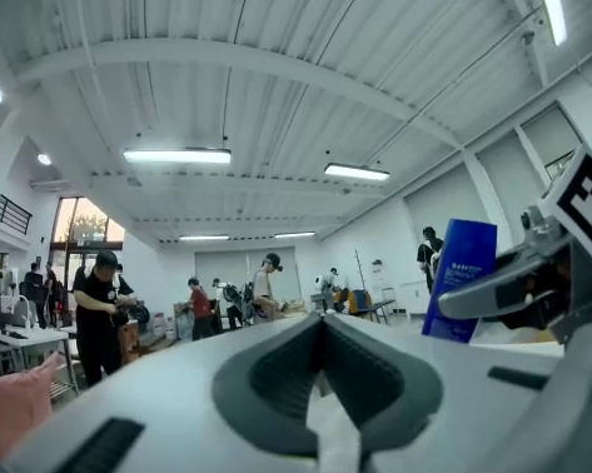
(1) Depth to the spot at pixel (438, 209), please.
Solution: about 3.08 m
(2) What's the depth to the spot at pixel (232, 79)?
Solution: about 1.37 m
(3) Checking: how far is the spot at pixel (225, 253) from my camera right now?
Solution: about 5.56 m
